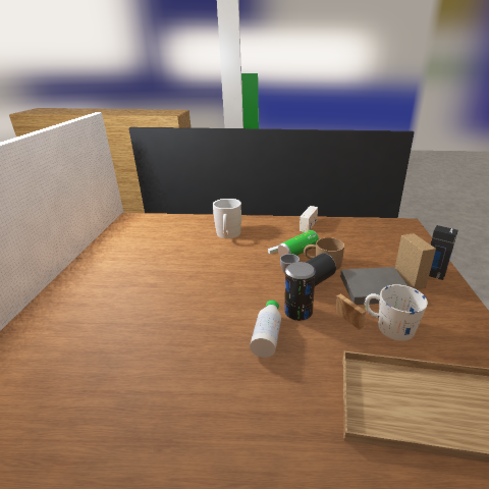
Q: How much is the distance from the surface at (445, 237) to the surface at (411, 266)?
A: 0.11 m
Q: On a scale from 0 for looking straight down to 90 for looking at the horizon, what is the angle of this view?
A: 61 degrees
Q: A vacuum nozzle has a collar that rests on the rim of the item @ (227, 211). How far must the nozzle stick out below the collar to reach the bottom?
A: 0.11 m
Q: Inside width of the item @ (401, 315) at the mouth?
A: 0.09 m
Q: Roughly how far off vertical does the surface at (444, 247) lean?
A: 0 degrees
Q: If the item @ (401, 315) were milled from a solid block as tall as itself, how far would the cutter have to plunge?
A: 0.08 m
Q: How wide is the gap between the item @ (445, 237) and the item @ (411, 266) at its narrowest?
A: 0.03 m
